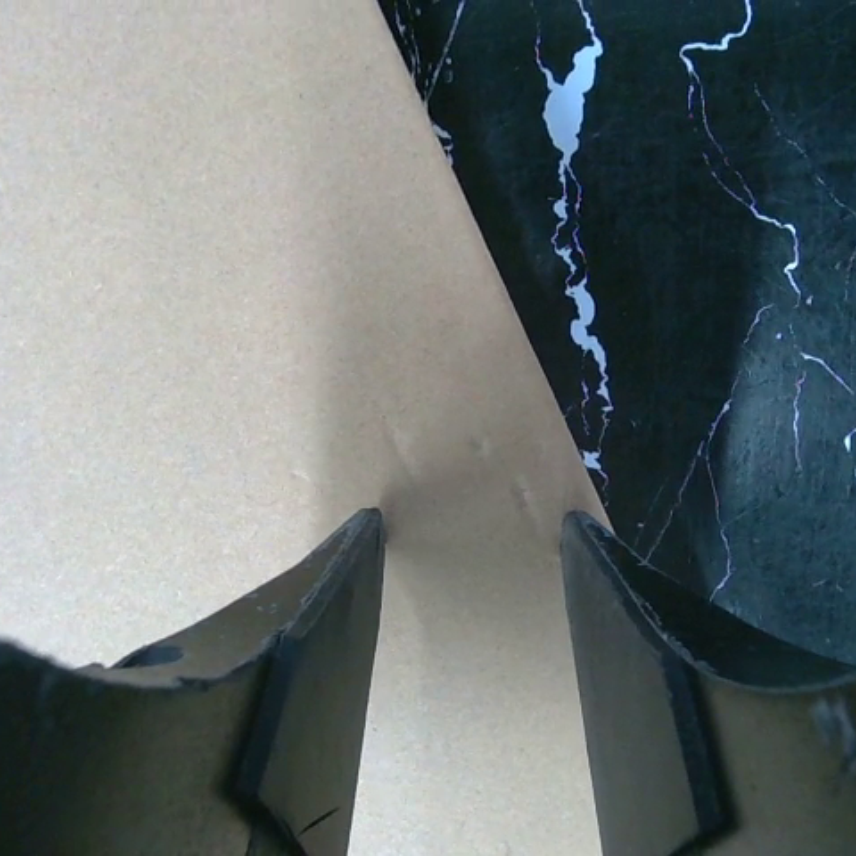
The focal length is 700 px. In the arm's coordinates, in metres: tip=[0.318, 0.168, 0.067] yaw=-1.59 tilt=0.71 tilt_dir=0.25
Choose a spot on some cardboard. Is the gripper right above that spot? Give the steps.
Cardboard: pixel (209, 321)
Where the gripper would land: (476, 519)
Offset right in the picture ≈ -0.056 m
Offset up in the picture ≈ 0.044 m
Picture right, in the arm's axes = (cos(yaw), sin(yaw)) = (cos(-1.59), sin(-1.59)) = (-0.019, -1.000)
Picture up, in the arm's axes = (-sin(yaw), cos(yaw)) = (1.000, -0.019)
Move = offset right × picture right + offset up × picture up = -0.056 × (-0.019, -1.000) + 0.044 × (1.000, -0.019) = (0.045, 0.055) m
Goal = tip + move = (0.318, 0.168) + (0.045, 0.055) = (0.363, 0.223) m
Length of the move = √(0.045² + 0.055²) = 0.071 m
Lined up (within 0.02 m)? 0.071 ≥ 0.02, so no
